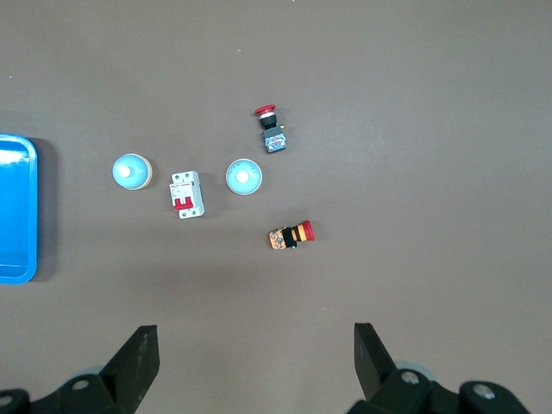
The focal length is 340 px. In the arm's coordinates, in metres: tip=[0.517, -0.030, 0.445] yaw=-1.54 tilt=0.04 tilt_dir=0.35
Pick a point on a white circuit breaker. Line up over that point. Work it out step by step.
White circuit breaker: at (186, 198)
Spot straight below the gripper: (272, 220)
Error right in the picture ≈ -0.138 m
Error up in the picture ≈ 0.045 m
Picture right, in the arm's axes = (cos(yaw), sin(yaw)) = (cos(-1.54), sin(-1.54)) = (0.031, -1.000)
Picture up, in the arm's axes = (-sin(yaw), cos(yaw)) = (1.000, 0.031)
Move = error right × picture right + error up × picture up = -0.138 × (0.031, -1.000) + 0.045 × (1.000, 0.031) = (0.041, 0.139) m
Target = tip + move = (0.517, -0.030) + (0.041, 0.139) = (0.558, 0.109) m
Distance to move = √(0.041² + 0.139²) = 0.145 m
Lined up to begin with (within 0.02 m)? 0.145 ≥ 0.02, so no
